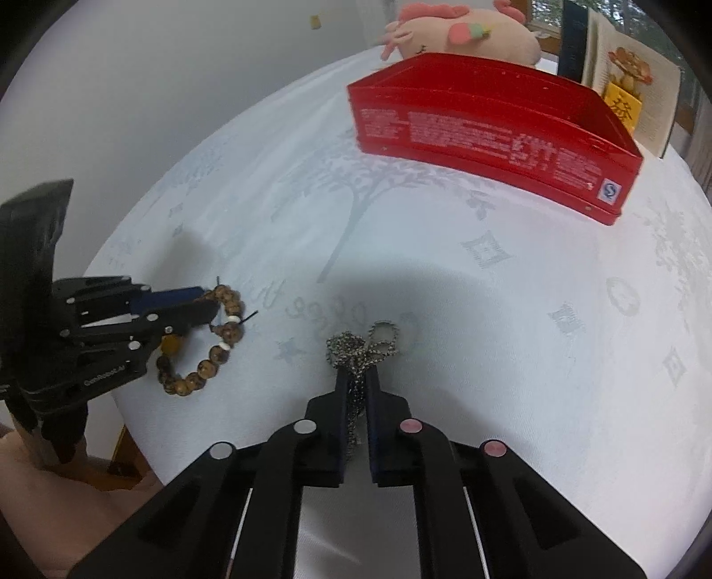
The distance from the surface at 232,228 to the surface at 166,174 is 13.4 in.
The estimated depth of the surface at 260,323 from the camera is 6.2 in.
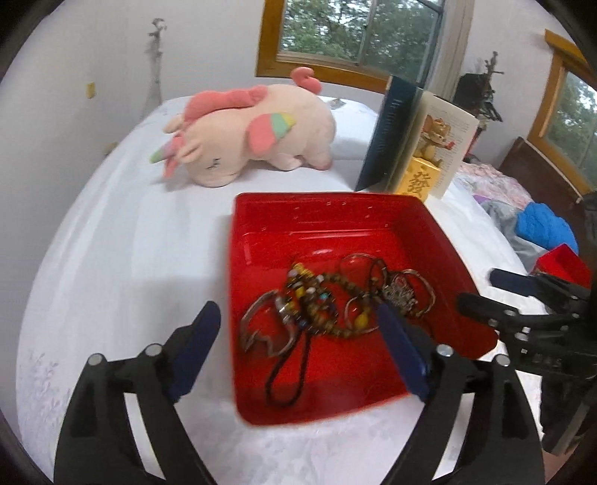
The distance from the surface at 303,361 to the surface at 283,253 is 5.3 in.
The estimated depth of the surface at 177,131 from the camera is 11.5 in.
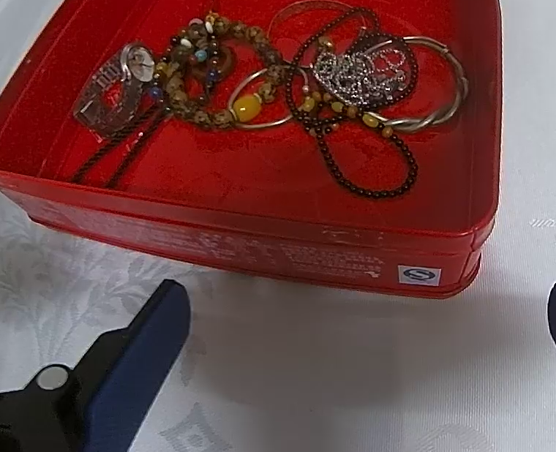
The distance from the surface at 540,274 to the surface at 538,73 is 4.6 in.
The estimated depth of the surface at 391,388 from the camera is 6.6 in.
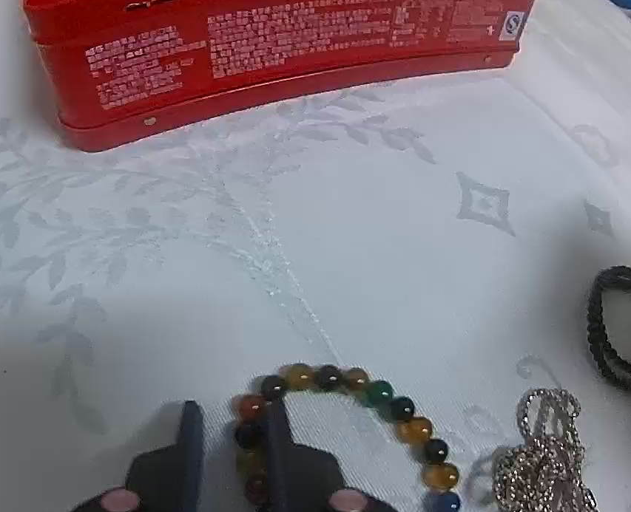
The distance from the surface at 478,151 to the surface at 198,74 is 4.8 in.
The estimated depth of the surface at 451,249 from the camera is 6.2 in.
